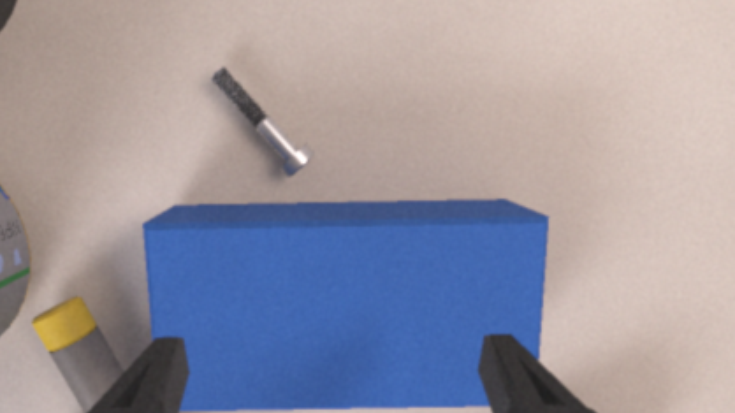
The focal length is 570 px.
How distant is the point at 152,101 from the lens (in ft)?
0.559

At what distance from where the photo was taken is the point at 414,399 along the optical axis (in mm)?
152

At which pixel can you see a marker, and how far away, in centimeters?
(88, 382), 16.4 centimeters

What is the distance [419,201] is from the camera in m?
0.179

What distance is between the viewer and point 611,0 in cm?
17.9

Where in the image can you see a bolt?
(264, 123)

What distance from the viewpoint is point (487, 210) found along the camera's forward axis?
0.526ft

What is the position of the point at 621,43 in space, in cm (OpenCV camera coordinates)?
(7.5, -4.8, 18.1)

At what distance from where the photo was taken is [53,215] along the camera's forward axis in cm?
17.2

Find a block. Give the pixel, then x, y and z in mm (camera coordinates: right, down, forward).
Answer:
(343, 299), at (-6, 24, 146)

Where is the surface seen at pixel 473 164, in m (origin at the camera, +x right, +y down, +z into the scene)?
(0.033, -0.013, 0.182)

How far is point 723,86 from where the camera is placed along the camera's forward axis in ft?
0.609

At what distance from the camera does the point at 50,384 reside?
0.590 ft

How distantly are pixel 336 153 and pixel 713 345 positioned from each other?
14.1 cm
